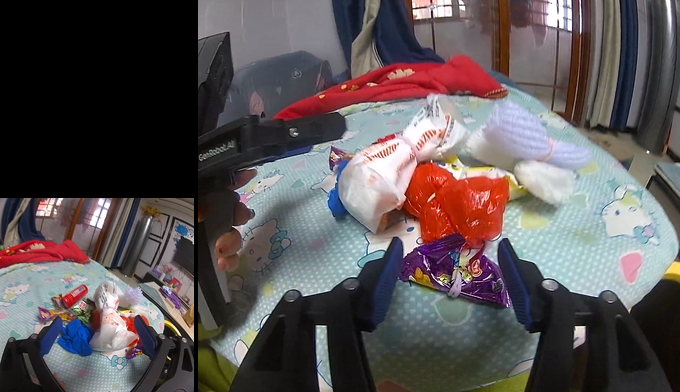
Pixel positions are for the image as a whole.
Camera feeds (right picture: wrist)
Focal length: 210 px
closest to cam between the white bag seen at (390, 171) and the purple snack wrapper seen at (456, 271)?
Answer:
The purple snack wrapper is closest.
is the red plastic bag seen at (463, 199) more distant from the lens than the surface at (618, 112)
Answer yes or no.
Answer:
No.
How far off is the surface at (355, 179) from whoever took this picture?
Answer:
Somewhere near 0.157 metres.
